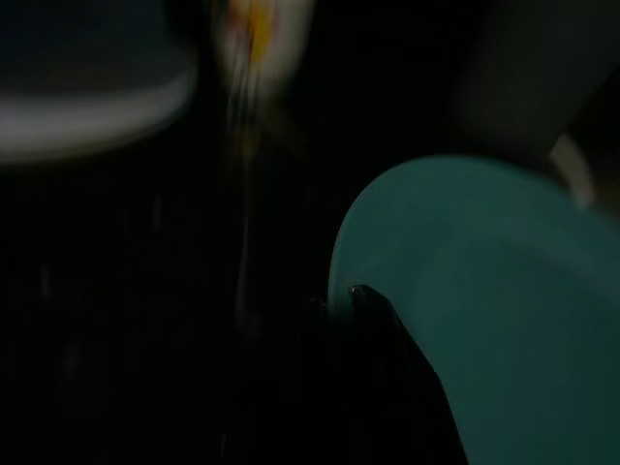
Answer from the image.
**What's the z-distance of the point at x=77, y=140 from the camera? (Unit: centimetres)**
22.1 cm, roughly.

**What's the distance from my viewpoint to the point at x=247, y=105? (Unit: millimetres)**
292 mm.

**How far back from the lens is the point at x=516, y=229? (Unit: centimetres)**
About 17.4 cm from the camera.

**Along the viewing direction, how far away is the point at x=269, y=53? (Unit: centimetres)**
Roughly 31.0 cm.

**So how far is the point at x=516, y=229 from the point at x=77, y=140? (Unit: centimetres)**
Just about 23.5 cm.

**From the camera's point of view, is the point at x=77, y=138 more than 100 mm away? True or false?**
True

